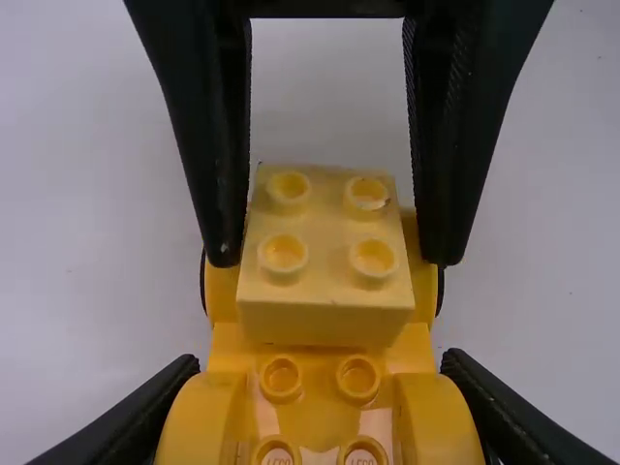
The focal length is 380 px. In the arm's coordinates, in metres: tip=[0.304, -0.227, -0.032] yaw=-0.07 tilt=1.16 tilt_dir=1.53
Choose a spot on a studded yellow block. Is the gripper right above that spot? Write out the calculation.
Studded yellow block: at (325, 278)
Spot straight below the gripper: (320, 373)
Error right in the image ~ 0.004 m
Error up in the image ~ 0.006 m
Image right, in the arm's axes = (cos(yaw), sin(yaw)) = (cos(-0.07), sin(-0.07)) = (0.998, -0.070)
Image up, in the arm's axes = (-sin(yaw), cos(yaw)) = (0.070, 0.998)
Move = error right * image right + error up * image up = 0.004 * (0.998, -0.070) + 0.006 * (0.070, 0.998) = (0.004, 0.006) m
Goal = tip + move = (0.304, -0.227) + (0.004, 0.006) = (0.308, -0.221) m
Distance to move = sqrt(0.004**2 + 0.006**2) = 0.007 m
Lined up (within 0.02 m)? 0.007 < 0.02, so yes
